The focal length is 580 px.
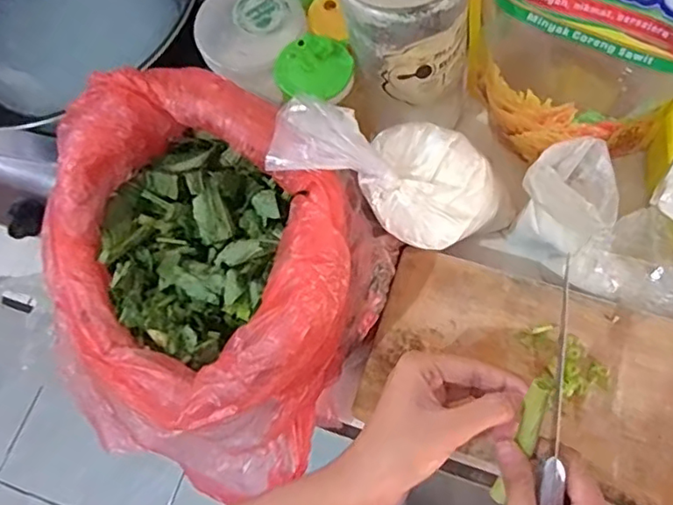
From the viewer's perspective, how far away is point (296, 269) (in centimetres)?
35.2

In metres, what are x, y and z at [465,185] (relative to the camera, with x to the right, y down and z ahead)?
(0.092, -0.047, 0.402)

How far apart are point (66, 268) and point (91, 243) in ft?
0.08

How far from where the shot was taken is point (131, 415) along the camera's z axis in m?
0.44

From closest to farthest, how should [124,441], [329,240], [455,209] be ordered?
1. [329,240]
2. [455,209]
3. [124,441]

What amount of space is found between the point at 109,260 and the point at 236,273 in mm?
103

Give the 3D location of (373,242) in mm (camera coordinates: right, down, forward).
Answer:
(28, -7, 418)

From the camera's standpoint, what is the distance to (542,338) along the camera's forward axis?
1.331ft

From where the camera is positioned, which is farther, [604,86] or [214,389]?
[604,86]

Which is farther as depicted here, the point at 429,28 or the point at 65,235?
the point at 65,235

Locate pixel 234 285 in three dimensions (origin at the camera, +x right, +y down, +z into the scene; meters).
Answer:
(-0.073, 0.024, 0.442)

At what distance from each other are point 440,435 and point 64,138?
0.34 meters

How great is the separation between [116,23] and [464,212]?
54.3cm

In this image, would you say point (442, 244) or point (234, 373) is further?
point (442, 244)

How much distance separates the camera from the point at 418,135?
0.41 meters

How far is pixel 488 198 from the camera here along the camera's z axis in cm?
41.8

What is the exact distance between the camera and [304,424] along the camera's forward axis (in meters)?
0.42

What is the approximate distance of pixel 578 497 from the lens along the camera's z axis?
31.4cm

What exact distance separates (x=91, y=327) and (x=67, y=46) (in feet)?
1.40

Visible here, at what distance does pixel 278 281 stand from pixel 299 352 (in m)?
0.04

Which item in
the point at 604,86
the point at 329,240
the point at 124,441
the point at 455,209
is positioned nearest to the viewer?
the point at 329,240

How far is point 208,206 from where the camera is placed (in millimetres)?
454

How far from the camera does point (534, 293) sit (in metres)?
0.42
